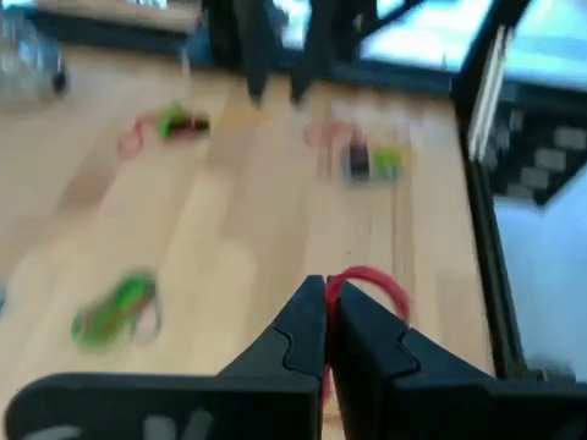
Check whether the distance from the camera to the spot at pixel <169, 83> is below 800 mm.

yes

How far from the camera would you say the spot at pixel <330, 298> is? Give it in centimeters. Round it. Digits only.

9

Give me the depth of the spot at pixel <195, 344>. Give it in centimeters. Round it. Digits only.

36

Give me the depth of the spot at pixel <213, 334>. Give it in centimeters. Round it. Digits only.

36

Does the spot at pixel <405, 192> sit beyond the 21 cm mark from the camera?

yes

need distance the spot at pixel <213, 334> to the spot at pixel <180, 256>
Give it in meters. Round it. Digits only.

0.09

